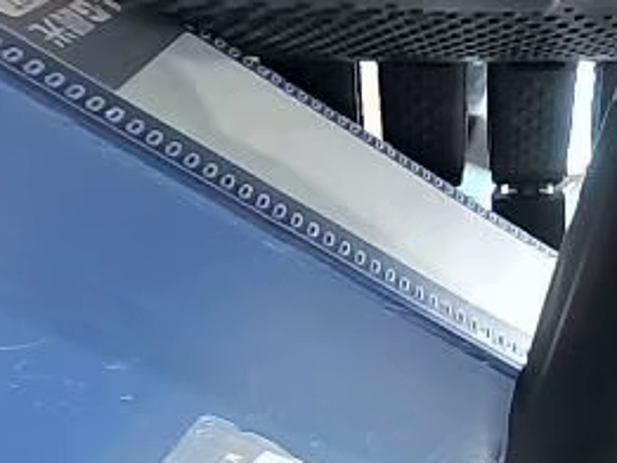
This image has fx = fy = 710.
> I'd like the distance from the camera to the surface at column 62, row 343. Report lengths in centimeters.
12.0 cm
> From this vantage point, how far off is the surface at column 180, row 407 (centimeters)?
12.9 cm
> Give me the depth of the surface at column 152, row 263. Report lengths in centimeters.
10.3 cm
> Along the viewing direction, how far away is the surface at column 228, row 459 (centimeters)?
14.0 cm
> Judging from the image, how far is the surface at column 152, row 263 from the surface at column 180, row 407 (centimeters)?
3.5 cm
